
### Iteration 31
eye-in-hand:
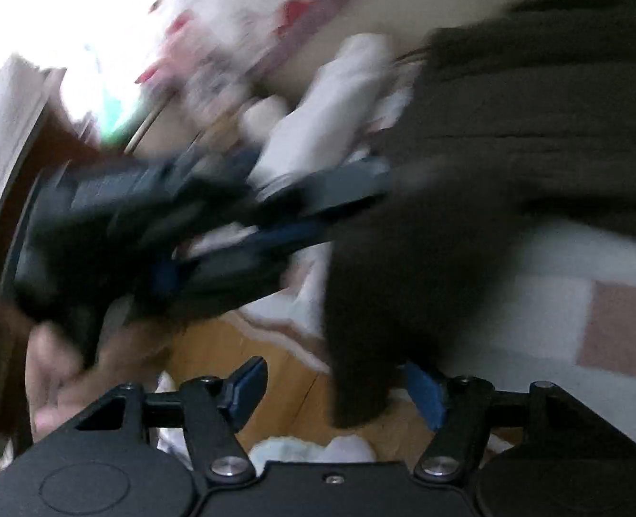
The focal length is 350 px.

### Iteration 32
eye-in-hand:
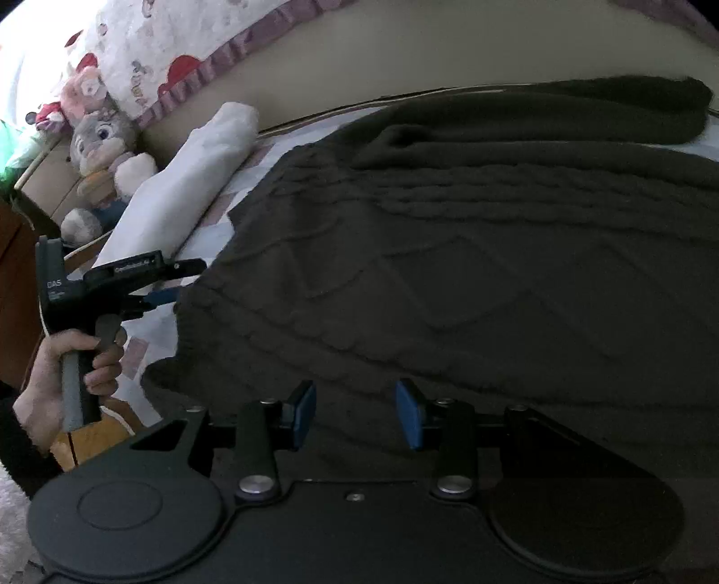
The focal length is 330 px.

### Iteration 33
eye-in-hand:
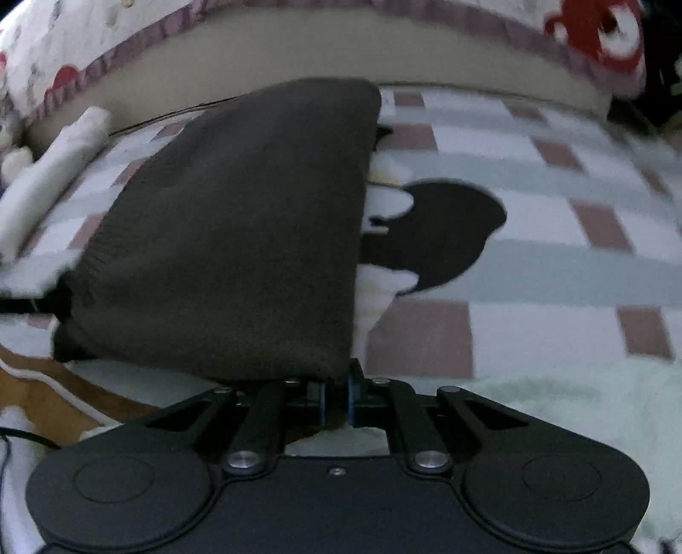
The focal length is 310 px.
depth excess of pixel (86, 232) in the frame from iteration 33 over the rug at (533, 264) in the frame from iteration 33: 11 centimeters.
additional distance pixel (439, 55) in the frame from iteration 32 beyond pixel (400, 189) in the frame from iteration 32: 6 centimeters.
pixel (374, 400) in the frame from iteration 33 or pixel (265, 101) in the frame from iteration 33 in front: Pixel (374, 400) in the frame from iteration 33.
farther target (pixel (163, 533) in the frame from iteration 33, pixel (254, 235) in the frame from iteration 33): Pixel (254, 235) in the frame from iteration 33.
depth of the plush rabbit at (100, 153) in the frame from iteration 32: 59 centimeters.
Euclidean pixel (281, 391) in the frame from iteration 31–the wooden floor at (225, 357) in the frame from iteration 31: 18 centimeters.
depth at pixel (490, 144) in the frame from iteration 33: 32 centimeters.
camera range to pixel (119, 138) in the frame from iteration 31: 89 centimeters.
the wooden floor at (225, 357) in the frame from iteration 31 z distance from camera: 53 centimeters.
